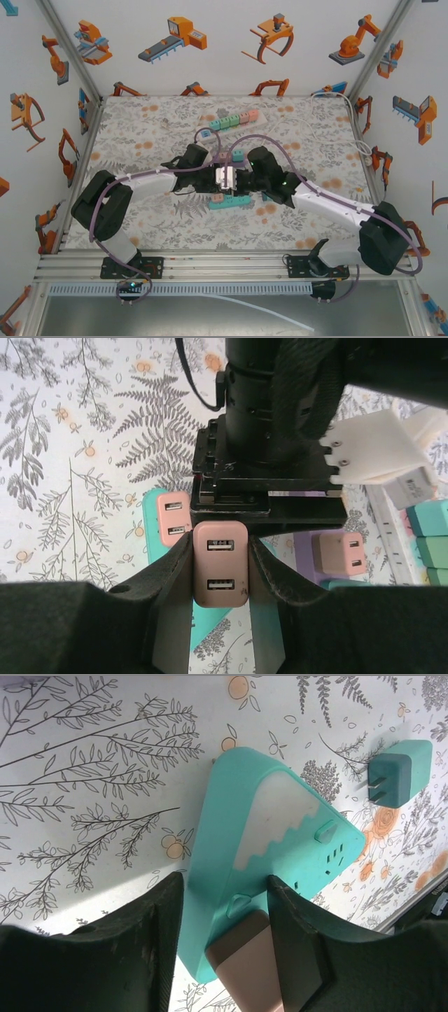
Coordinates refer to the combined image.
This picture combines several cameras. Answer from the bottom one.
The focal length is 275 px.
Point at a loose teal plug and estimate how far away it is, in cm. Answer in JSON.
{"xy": [395, 774], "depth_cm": 20.7}
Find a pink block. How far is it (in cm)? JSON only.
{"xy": [245, 973], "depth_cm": 12.7}
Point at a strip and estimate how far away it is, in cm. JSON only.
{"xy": [280, 816], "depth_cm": 12.5}
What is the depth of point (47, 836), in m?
0.124
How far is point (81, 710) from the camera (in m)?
0.114
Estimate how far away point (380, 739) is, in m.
0.218
